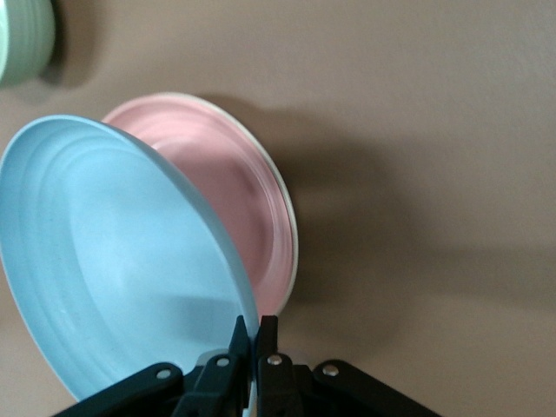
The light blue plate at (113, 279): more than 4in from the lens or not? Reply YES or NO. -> YES.
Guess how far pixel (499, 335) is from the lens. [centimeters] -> Somewhere near 20.6cm.
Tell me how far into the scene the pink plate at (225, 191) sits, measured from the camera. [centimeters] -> Approximately 24.3cm.
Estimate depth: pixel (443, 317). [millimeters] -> The depth is 218mm.
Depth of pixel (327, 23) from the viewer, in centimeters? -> Looks like 20.1cm.
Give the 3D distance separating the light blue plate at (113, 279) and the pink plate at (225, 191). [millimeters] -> roughly 92mm
